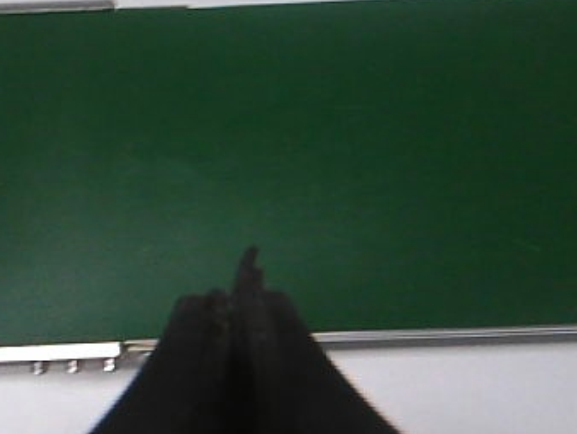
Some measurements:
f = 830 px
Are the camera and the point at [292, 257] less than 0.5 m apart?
Yes.

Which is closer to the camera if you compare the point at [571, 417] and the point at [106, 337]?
point at [106, 337]

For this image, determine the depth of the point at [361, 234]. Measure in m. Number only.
0.350

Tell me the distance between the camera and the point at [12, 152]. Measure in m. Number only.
0.349

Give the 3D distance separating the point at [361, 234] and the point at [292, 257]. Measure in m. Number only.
0.030

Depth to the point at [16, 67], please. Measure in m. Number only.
0.358

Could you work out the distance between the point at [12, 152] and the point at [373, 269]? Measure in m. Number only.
0.159

